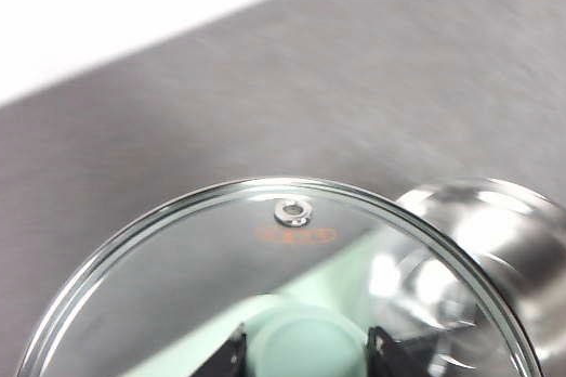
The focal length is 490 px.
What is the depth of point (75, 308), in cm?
15.3
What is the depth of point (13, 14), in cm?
44.1
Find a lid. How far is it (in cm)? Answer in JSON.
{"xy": [171, 294], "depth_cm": 16.4}
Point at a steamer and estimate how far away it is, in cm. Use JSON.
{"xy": [527, 261], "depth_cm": 31.9}
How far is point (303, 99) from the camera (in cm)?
51.1
